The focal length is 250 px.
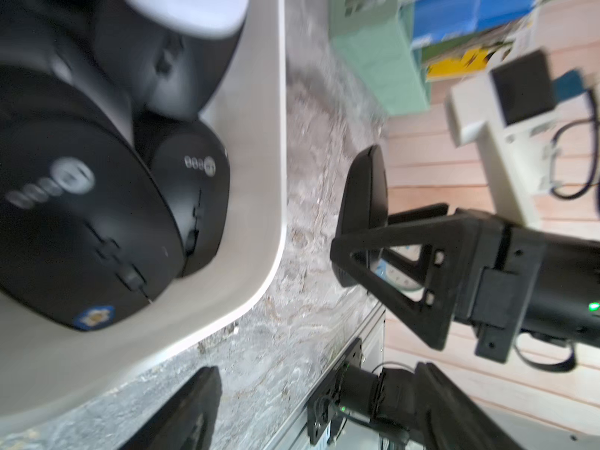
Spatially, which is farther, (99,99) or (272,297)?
(272,297)

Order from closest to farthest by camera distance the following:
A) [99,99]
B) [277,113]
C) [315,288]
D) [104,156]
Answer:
[104,156] < [99,99] < [277,113] < [315,288]

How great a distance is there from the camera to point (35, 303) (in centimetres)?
9.4

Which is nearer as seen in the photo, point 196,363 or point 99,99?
point 99,99

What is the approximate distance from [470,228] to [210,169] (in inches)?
5.76

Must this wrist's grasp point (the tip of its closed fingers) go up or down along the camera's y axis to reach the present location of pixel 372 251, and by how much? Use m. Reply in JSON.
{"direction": "up", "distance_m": 0.036}

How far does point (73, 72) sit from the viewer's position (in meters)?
0.114

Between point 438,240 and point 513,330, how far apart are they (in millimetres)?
49

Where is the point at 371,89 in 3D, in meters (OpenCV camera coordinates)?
(0.131, -0.230, 0.453)

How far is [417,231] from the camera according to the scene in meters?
0.128

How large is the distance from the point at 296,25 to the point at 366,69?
0.160 metres

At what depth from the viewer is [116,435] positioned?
0.158 m

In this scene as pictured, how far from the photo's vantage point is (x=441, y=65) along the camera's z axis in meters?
0.482

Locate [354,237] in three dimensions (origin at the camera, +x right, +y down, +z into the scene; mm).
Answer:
(34, 8, 154)

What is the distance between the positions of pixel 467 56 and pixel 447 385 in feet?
1.922

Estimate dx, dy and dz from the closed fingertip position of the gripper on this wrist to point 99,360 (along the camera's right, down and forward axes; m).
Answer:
(-0.082, -0.004, 0.006)

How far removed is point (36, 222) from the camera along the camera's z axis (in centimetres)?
8.4

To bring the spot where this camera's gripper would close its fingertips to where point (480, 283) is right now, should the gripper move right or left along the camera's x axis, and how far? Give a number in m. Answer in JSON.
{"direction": "right", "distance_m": 0.075}

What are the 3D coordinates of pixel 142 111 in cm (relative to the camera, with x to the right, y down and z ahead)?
(-8.2, -5.5, 13.8)

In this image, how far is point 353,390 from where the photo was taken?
1.323 feet

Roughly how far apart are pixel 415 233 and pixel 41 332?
0.171 metres

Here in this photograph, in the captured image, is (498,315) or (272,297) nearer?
(498,315)

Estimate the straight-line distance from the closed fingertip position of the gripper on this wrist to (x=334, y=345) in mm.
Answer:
354

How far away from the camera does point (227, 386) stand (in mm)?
228

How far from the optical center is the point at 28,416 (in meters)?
0.078

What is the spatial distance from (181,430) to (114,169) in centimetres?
8.5

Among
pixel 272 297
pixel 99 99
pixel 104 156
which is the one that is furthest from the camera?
pixel 272 297
